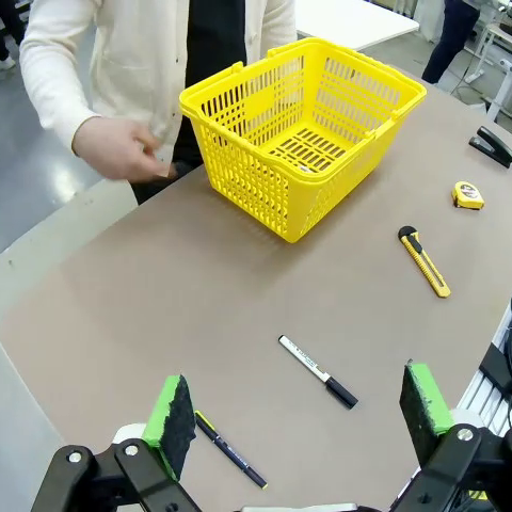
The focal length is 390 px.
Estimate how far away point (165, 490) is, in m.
0.077
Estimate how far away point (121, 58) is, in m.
0.546
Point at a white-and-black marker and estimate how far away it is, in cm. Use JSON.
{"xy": [335, 388], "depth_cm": 48.5}
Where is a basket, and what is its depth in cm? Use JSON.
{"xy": [292, 127], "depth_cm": 76.4}
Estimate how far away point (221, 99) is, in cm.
56.9
